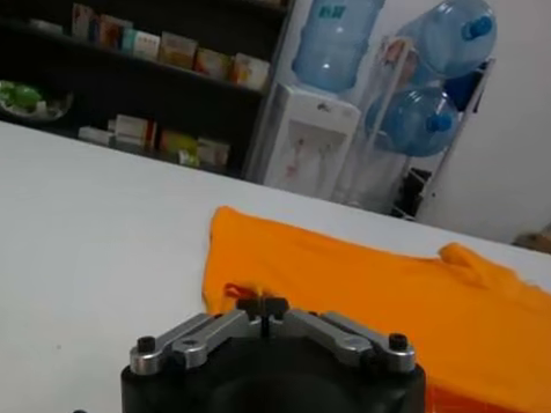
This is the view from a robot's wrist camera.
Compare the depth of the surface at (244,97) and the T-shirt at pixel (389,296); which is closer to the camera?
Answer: The T-shirt at pixel (389,296), I think.
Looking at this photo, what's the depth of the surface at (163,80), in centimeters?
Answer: That's 164.9 centimeters.
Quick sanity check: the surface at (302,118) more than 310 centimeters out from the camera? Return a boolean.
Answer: False
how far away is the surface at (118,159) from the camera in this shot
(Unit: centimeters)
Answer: The camera is 55.6 centimeters from the surface at (118,159).
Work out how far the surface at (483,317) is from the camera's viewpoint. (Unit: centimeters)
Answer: The camera is 45.3 centimeters from the surface at (483,317).
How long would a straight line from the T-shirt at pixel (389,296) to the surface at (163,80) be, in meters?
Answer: Roughly 1.513 meters.
